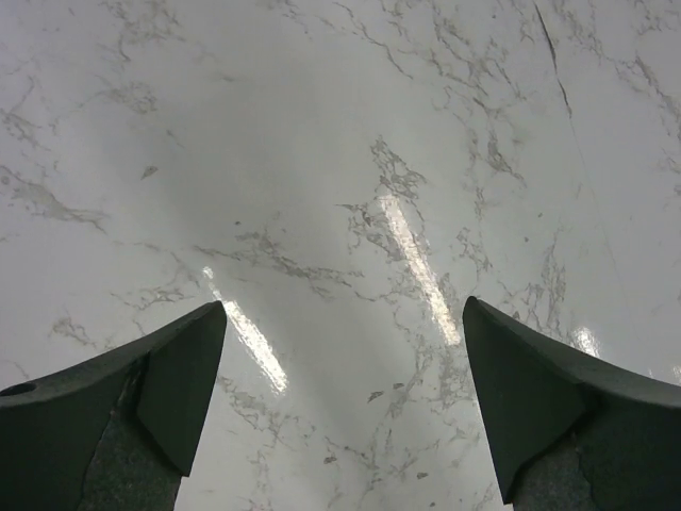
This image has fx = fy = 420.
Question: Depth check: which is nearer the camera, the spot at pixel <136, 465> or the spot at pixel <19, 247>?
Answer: The spot at pixel <136, 465>.

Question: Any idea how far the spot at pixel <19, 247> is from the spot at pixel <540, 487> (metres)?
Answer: I'd say 0.292 m.

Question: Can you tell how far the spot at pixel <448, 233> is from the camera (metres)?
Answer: Estimated at 0.317 m.

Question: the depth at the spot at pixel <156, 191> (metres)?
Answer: Close to 0.261 m.

